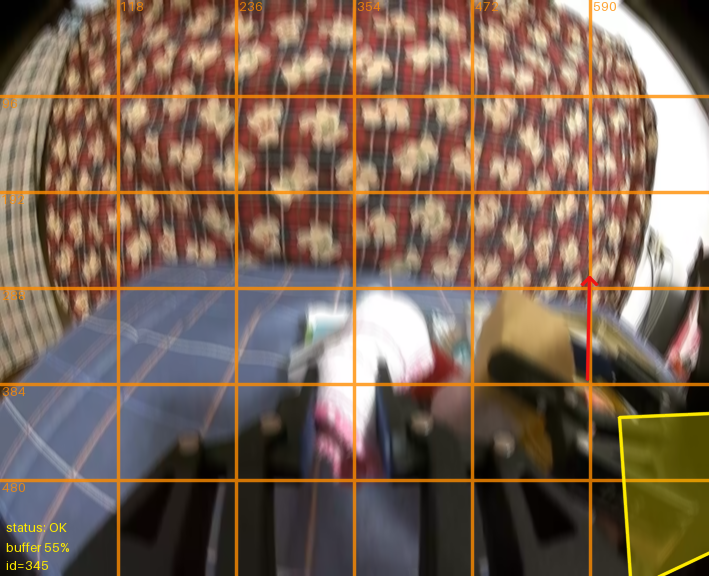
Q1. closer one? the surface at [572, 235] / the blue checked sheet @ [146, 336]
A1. the blue checked sheet @ [146, 336]

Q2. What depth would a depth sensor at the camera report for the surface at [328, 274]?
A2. approx. 18.7in

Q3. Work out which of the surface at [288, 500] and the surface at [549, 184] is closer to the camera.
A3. the surface at [288, 500]

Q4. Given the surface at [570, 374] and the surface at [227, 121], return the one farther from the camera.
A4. the surface at [227, 121]

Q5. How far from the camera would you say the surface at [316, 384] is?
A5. approx. 3.9in

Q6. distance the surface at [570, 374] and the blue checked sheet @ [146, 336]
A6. approx. 15.2in

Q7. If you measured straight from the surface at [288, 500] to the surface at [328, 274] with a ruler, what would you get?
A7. approx. 15.1in

